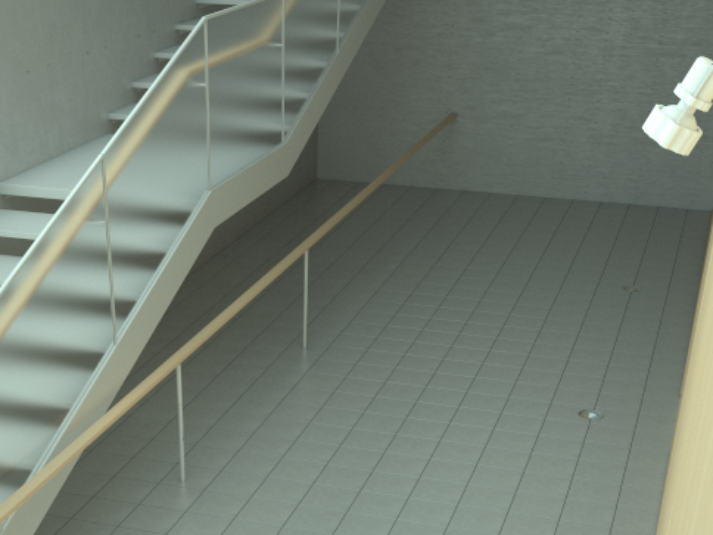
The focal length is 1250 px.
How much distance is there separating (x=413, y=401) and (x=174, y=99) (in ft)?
9.76

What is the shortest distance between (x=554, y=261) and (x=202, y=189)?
564 cm

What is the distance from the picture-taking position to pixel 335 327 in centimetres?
1124

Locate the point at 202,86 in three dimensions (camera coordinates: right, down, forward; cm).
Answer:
(-96, -106, 841)

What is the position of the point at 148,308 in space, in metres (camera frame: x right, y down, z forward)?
(-1.25, 0.24, 7.74)

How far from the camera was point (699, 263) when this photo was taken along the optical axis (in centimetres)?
1337

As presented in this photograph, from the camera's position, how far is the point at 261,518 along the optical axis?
775cm

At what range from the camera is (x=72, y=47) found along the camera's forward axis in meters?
10.0

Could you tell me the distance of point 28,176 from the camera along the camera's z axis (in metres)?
9.25

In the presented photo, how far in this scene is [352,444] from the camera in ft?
29.1

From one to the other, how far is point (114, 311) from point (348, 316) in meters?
4.44

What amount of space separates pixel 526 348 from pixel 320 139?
6.23 meters

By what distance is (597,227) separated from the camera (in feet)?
47.8

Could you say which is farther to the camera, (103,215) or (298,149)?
(298,149)

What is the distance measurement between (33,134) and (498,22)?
7346 mm

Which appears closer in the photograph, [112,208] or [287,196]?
[112,208]

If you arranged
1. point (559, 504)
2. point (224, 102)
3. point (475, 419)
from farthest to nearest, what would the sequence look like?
point (475, 419) → point (224, 102) → point (559, 504)

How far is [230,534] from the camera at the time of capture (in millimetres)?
7535

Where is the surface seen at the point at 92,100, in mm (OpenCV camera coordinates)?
(-2046, -1223, 10378)

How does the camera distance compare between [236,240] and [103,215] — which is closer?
[103,215]

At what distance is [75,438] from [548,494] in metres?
3.15

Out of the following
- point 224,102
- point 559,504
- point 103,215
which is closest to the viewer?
point 103,215

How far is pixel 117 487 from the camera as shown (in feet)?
26.6
